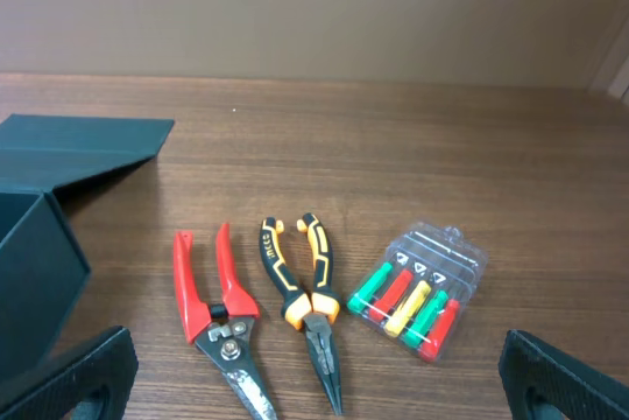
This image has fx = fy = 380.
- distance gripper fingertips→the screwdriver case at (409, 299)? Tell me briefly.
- approx 0.197 m
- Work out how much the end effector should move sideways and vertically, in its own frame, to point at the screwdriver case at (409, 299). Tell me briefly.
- It's 0.065 m right and 0.104 m down.
